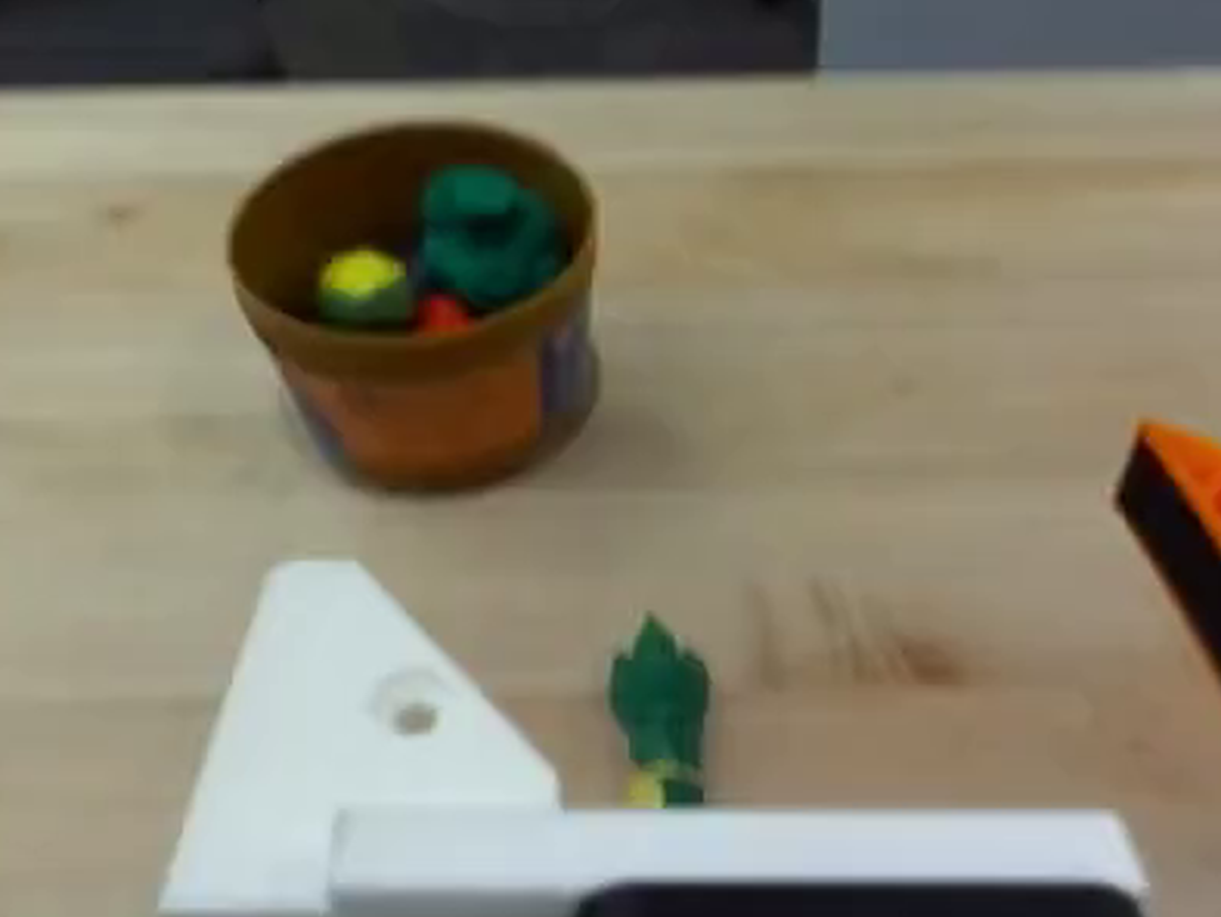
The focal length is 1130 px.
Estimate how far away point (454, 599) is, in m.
0.430
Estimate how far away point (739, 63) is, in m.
2.390
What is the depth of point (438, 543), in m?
0.446
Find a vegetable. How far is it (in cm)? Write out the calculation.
Location: (664, 704)
Edge pixels: (612, 710), (708, 710)
Apparent span = 708 - 612 = 96 px
Real span ≈ 3.3 cm
Distance from the camera = focal length · real span / apparent span = 1130 · 3.3 / 96 = 38.8 cm
